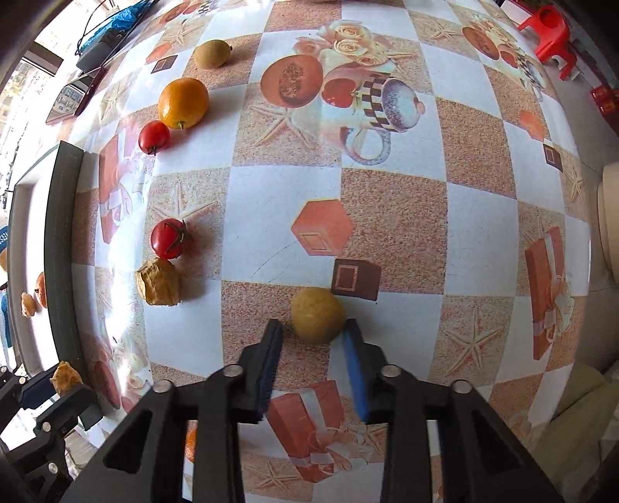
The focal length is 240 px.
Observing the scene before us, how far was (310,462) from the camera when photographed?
0.496 feet

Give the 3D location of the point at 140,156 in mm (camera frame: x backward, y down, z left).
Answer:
(-149, -93, 147)

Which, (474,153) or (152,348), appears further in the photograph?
(152,348)

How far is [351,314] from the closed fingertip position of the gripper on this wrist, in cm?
2.8

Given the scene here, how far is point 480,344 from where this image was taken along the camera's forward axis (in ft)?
0.457

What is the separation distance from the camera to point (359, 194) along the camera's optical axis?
5.56 inches

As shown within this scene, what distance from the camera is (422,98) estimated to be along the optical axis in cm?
13.5

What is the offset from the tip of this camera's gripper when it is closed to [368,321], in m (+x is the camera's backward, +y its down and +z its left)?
(-0.015, -0.001, -0.034)

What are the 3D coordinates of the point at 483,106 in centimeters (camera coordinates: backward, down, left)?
(-13.1, -13.6, -14.7)

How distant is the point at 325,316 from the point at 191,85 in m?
0.177

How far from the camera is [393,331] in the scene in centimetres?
14.3

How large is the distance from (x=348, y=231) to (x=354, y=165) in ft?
0.142

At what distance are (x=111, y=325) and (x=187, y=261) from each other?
11.5 centimetres

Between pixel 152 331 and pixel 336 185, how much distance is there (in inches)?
6.94

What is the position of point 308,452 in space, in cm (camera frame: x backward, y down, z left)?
(-15.1, 15.5, 0.3)

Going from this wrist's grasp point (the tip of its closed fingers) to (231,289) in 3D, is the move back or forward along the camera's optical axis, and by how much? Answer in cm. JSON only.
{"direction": "forward", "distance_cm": 2.0}

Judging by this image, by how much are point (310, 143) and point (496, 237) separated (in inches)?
5.84

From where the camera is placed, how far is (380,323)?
144mm

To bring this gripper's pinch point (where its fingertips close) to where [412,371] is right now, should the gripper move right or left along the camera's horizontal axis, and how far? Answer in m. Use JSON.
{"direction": "right", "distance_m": 0.069}

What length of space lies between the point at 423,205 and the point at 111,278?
255 millimetres

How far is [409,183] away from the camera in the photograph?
13.9cm

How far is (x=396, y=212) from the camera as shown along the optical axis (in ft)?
0.460

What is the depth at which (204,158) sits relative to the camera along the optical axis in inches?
5.76
